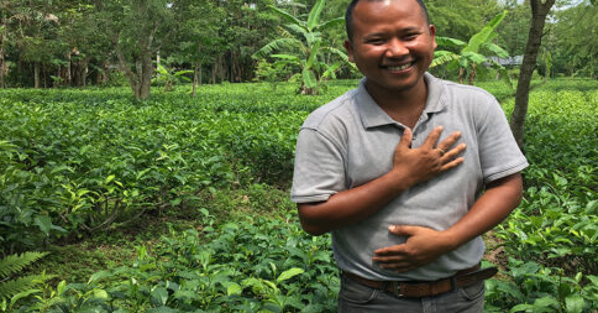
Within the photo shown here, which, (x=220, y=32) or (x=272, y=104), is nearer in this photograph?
(x=272, y=104)

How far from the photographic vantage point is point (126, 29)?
13880 millimetres

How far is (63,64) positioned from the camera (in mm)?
30347

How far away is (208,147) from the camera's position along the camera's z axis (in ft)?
17.5

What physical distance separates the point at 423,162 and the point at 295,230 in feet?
6.78

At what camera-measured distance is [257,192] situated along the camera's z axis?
215 inches

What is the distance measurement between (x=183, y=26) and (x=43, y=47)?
1116 centimetres

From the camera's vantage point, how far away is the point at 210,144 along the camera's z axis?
581cm

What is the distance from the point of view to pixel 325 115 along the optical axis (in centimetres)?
136

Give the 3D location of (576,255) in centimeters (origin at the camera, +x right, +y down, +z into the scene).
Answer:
(166, 59, 274)

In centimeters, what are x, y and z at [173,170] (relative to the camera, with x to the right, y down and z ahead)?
(-112, 13, 437)

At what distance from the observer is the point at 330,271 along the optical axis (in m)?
2.61

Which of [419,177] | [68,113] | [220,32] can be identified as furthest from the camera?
[220,32]

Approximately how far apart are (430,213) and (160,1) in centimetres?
1342

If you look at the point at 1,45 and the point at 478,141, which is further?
the point at 1,45

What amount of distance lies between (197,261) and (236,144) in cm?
317

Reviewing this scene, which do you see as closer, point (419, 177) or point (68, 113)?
point (419, 177)

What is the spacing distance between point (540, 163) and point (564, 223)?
2.03m

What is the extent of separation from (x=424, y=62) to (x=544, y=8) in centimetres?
431

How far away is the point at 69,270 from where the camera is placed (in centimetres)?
349

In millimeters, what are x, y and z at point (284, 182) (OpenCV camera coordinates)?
(-173, 330, 6028)

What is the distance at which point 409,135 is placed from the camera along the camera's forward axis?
1293mm

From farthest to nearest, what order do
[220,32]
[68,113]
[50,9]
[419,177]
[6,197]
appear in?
[220,32] > [50,9] > [68,113] > [6,197] > [419,177]
